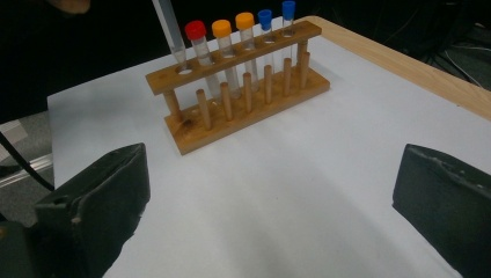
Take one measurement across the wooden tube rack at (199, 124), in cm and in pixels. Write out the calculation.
Real size: about 19.4 cm
Edge pixels: (170, 112), (308, 53)
Apparent size = sqrt((308 - 170)^2 + (112 - 53)^2) = 150 px
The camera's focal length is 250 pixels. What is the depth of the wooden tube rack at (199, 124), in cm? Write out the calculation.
Depth = focal length * real size / apparent size = 250 * 19.4 / 150 = 32.3 cm
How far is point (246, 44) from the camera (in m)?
0.32
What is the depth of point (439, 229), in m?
0.07
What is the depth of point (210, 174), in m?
0.30
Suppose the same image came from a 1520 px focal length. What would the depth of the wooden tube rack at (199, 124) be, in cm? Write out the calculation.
Depth = focal length * real size / apparent size = 1520 * 19.4 / 150 = 196.6 cm
